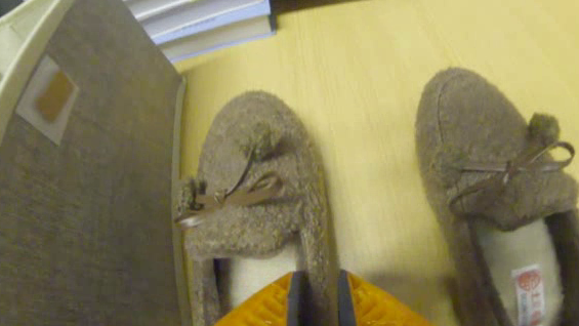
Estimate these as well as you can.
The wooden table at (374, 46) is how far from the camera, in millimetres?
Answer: It's roughly 301 millimetres from the lens.
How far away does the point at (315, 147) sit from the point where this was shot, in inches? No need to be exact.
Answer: Around 10 inches.
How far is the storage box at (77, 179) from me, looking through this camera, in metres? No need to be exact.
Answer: Looks like 0.15 metres.
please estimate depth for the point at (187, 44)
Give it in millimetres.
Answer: Somewhere near 330 millimetres.
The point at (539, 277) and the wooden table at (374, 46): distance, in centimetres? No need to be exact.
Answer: Roughly 27 centimetres.
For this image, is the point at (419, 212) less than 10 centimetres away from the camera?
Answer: Nope
